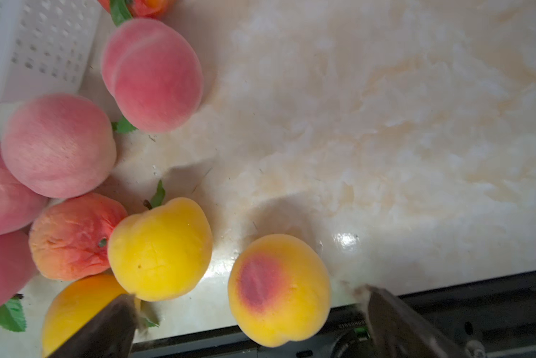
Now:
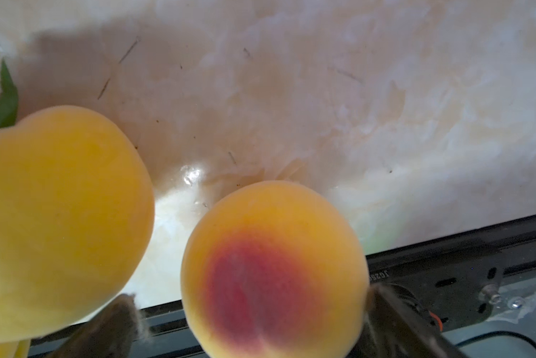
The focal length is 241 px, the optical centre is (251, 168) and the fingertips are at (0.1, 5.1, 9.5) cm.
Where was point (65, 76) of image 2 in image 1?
[179, 184]
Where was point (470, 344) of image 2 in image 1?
out of view
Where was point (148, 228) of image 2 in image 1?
[209, 255]
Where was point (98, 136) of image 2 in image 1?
[194, 209]
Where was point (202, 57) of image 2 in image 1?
[239, 174]
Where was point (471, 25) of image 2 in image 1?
[382, 151]
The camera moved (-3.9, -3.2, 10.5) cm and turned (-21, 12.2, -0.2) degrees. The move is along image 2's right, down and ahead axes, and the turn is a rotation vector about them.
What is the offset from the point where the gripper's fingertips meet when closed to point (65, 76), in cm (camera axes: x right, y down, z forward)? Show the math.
In image 1: (179, 184)
Lens distortion: small
Without the rotation = (179, 184) rotated by (21, -12.2, 0.2) degrees = (113, 90)
Shift in x = 113 - 65 = 48 px
Pixels from centre = 113 - 251 = -138 px
Depth = (focal length × move right - pixels from centre × move ahead) / shift = (241 × (-3.9) - (-138) × 10.5) / 48 = (-939.9 - (-1449)) / 48 = 509.1 / 48 = 10.6 cm
Right of the camera ≈ -8.2 cm
Down from the camera ≈ -3.8 cm
From the fingertips = (right, down, depth) - fingertips = (-8.2, -3.8, 10.6) - (0.1, 5.1, 9.5) = (-8.3, -8.9, 1.1) cm
Between the fingers? no
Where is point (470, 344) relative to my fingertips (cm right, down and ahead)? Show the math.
In image 1: out of view, so can't triangulate
Depth ≈ 21.4 cm
Right of the camera ≈ 19.5 cm
Down from the camera ≈ 14.6 cm
From the fingertips = (right, down, depth) - fingertips = (19.5, 14.6, 21.4) - (0.1, 5.1, 9.5) = (19.4, 9.5, 11.9) cm
Between the fingers? no
